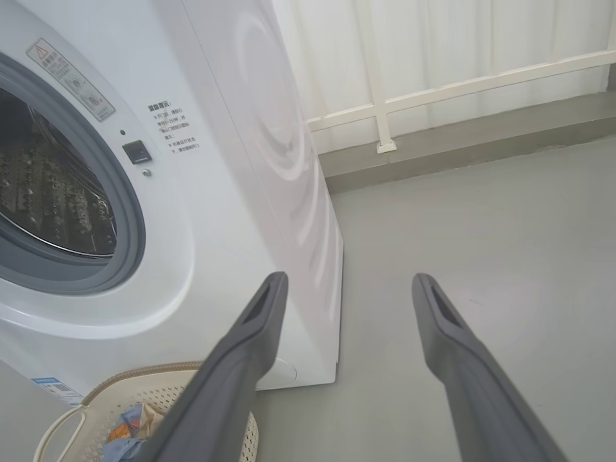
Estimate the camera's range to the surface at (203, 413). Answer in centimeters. 6
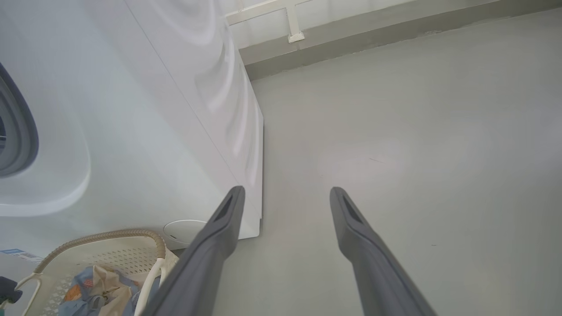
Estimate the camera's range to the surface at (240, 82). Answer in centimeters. 53
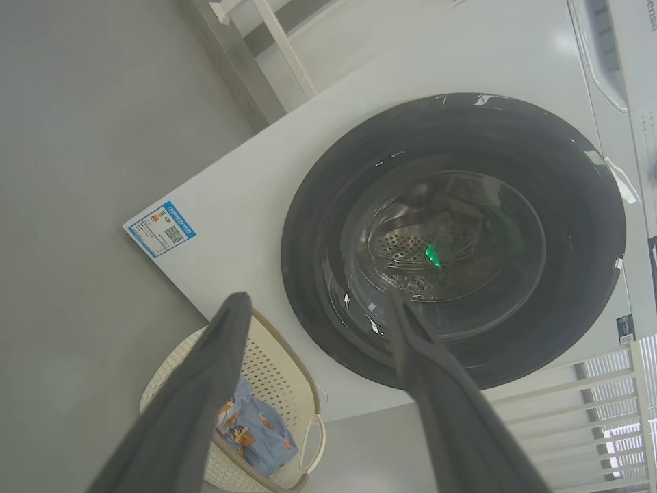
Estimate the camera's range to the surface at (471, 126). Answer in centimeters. 41
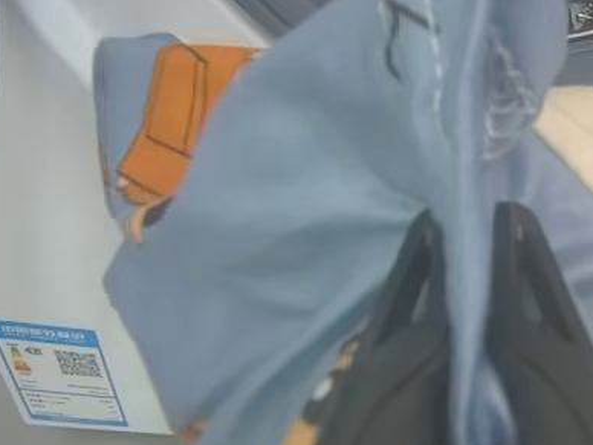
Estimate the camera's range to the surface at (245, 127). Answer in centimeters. 12
